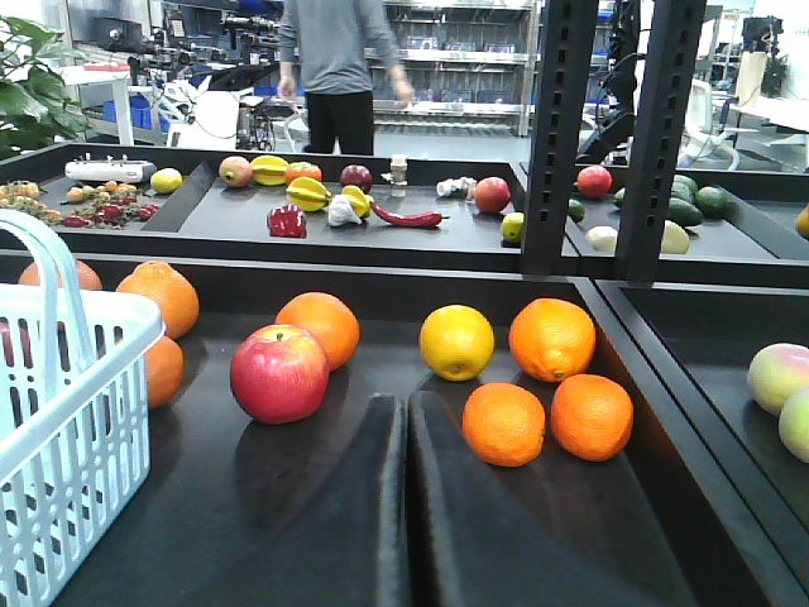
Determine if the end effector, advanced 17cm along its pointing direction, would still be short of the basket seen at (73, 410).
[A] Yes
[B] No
A
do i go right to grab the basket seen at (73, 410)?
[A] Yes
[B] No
B
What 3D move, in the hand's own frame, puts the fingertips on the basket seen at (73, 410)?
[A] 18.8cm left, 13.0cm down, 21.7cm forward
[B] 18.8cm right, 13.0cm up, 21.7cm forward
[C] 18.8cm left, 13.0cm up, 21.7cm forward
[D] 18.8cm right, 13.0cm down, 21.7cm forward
A
